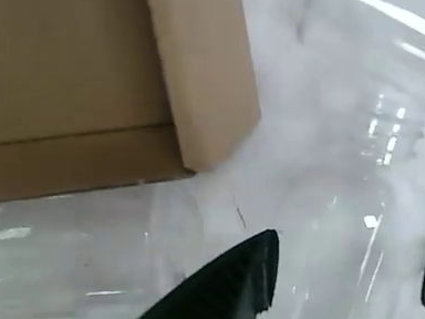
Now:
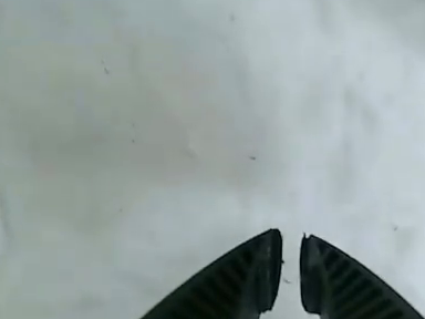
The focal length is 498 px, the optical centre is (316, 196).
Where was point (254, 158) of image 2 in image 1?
out of view
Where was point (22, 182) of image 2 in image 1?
out of view
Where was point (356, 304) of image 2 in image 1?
on the gripper
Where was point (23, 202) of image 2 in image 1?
out of view
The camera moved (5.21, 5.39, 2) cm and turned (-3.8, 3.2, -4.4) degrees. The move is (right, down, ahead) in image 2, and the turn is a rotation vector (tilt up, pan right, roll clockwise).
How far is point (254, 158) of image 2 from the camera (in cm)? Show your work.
Same point in image 1: out of view, so can't triangulate
Depth by eye ≈ 14.2 cm
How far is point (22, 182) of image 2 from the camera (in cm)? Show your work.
Same point in image 1: out of view, so can't triangulate
Depth by eye ≈ 15.0 cm
